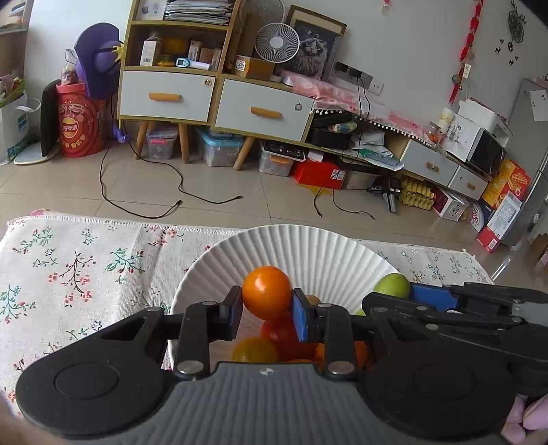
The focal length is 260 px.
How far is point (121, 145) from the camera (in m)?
0.986
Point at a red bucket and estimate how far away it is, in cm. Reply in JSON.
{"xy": [81, 113], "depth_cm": 75.7}
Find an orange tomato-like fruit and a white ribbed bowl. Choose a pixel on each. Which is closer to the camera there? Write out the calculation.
Orange tomato-like fruit: at (267, 291), depth ≈ 13.7 cm
White ribbed bowl: at (324, 263), depth ≈ 22.7 cm
Depths: 13.7 < 22.7
Closer to the camera: orange tomato-like fruit
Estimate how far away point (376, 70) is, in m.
1.043
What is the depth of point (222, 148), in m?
1.005
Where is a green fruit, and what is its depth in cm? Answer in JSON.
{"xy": [394, 284], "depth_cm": 16.0}
